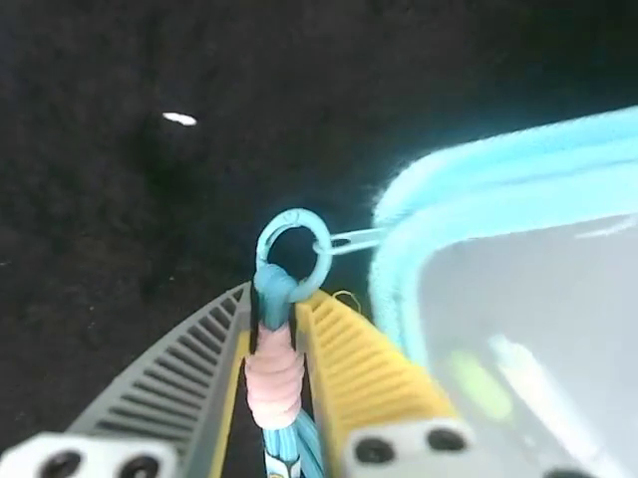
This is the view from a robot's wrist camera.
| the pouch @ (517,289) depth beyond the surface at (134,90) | 1.2 inches |
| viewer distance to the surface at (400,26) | 3.9 inches |
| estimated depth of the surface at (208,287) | 5.1 inches |
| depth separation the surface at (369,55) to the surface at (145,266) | 0.9 inches |
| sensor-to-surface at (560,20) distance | 4.0 inches |
